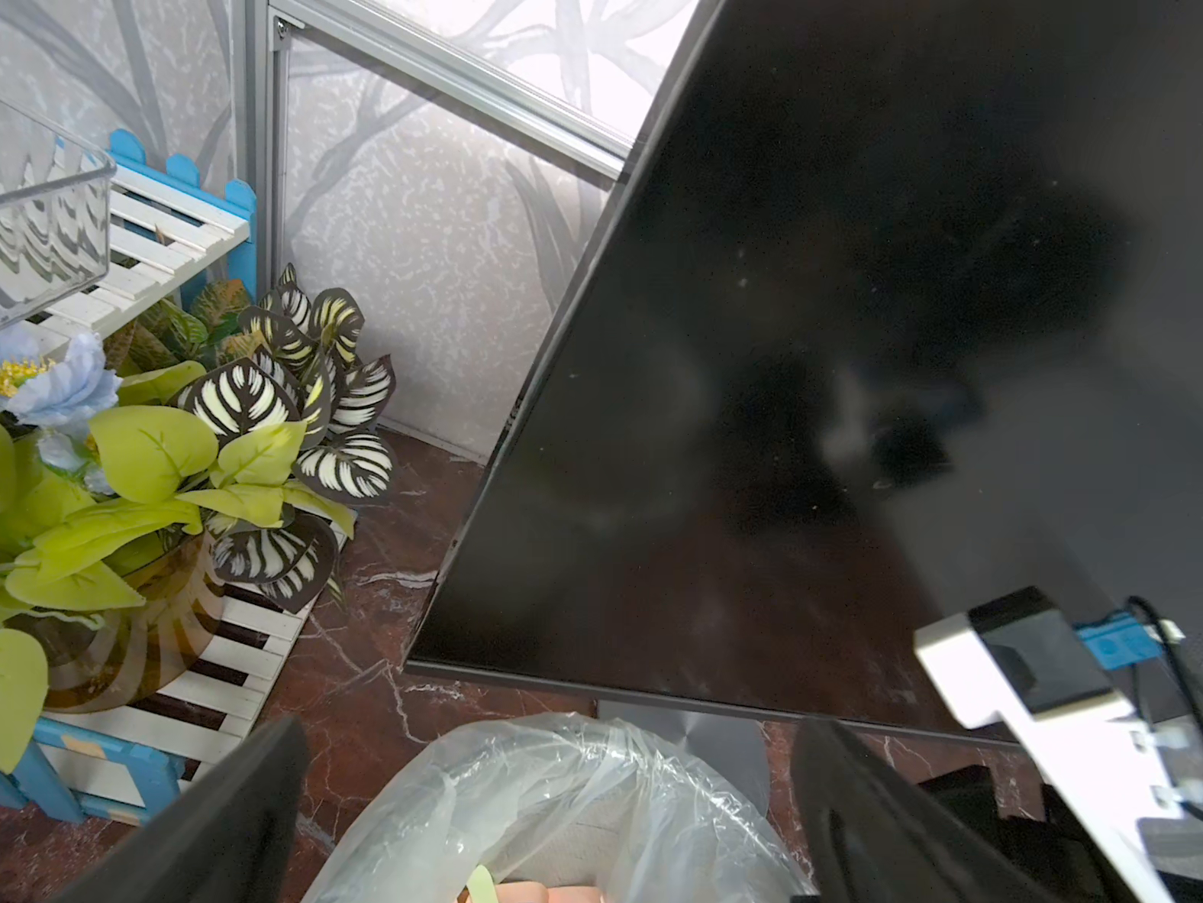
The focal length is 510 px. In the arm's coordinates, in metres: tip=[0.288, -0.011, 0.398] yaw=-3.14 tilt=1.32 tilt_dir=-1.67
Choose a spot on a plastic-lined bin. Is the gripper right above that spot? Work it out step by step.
Plastic-lined bin: at (9, 234)
Going straight down, the gripper lands at: (405, 896)
Error right in the picture ≈ -0.191 m
Error up in the picture ≈ 0.147 m
Picture right, in the arm's axes = (cos(yaw), sin(yaw)) = (cos(-3.14), sin(-3.14)) = (-1.000, -0.002)
Picture up, in the arm's axes = (-sin(yaw), cos(yaw)) = (0.002, -1.000)
Move = error right · picture right + error up · picture up = -0.191 · (-1.000, -0.002) + 0.147 · (0.002, -1.000) = (0.191, -0.147) m
Goal = tip + move = (0.288, -0.011) + (0.191, -0.147) = (0.479, -0.158) m
Distance to move = √(0.191² + (-0.147)²) = 0.241 m
Lined up (within 0.02 m)? 0.241 ≥ 0.02, so no
